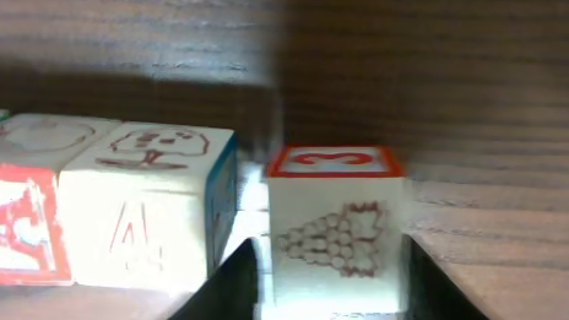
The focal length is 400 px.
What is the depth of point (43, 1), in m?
0.10
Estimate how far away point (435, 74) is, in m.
0.10
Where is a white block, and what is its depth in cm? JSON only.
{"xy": [147, 188], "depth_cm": 8.2}
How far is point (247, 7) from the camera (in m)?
0.10
